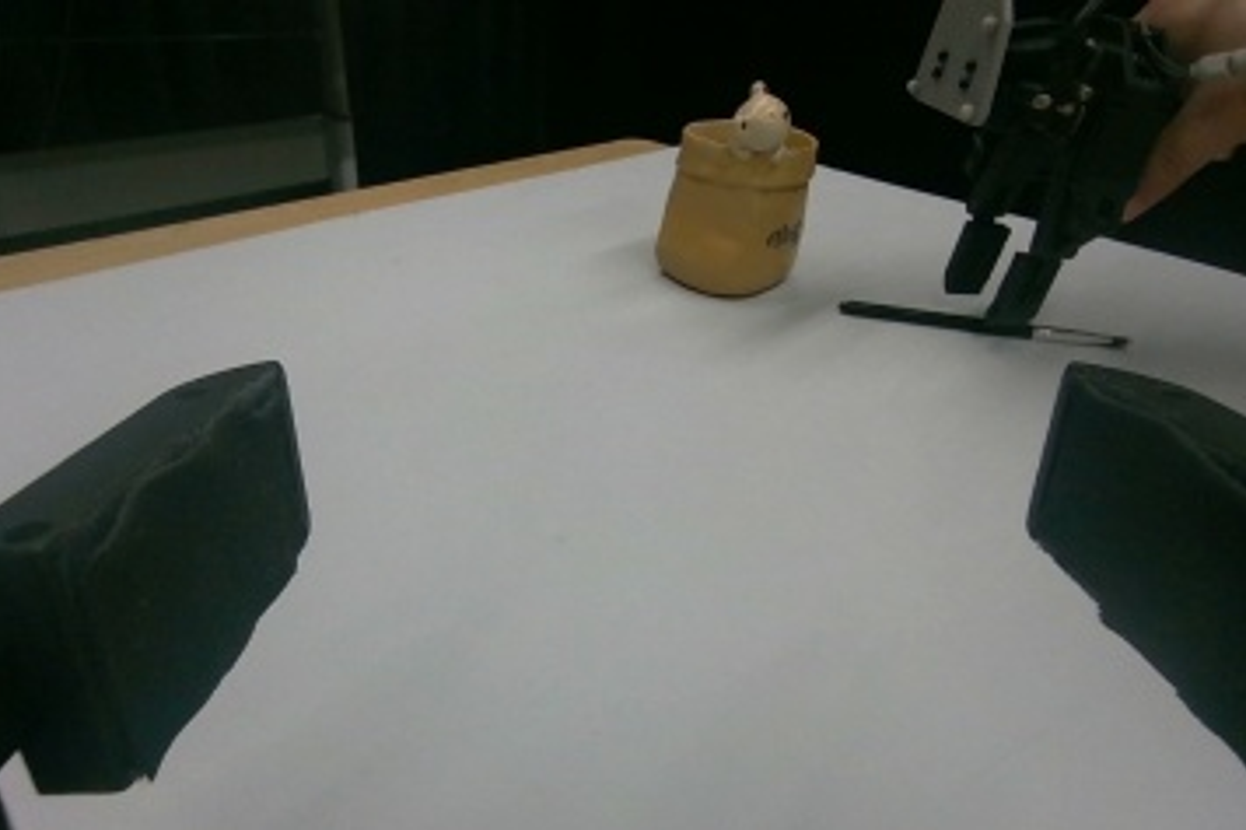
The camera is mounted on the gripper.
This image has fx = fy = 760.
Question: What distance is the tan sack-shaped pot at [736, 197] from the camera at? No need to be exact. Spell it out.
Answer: Thirty-nine centimetres

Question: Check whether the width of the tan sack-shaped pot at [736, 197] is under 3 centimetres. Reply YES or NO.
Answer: NO

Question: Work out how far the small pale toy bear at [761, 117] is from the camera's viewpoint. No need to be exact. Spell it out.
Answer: Thirty-six centimetres

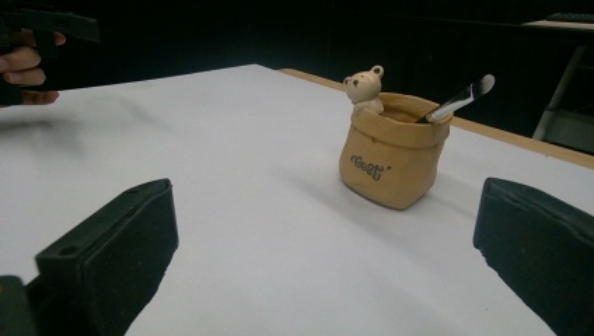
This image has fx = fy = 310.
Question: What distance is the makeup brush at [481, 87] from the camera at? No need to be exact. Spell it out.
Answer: Seventeen centimetres

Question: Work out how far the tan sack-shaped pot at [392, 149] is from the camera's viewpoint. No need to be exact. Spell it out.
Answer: Twenty-three centimetres

